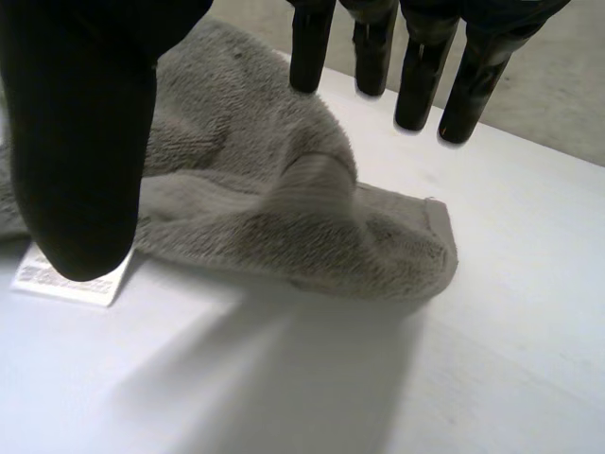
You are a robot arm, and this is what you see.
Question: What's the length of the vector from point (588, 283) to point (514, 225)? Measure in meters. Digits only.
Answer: 0.097

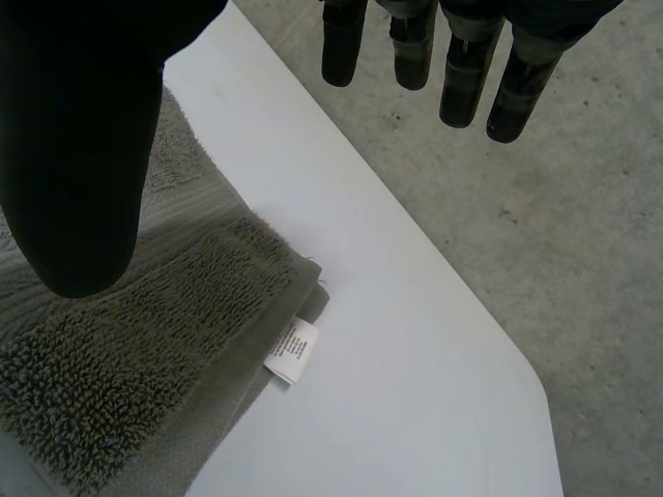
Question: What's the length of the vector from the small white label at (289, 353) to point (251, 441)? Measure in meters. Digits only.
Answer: 0.058

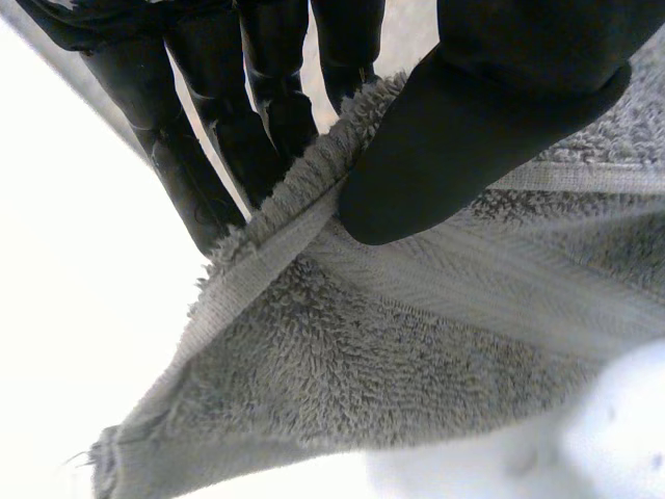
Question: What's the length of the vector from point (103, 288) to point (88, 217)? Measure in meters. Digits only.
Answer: 0.107

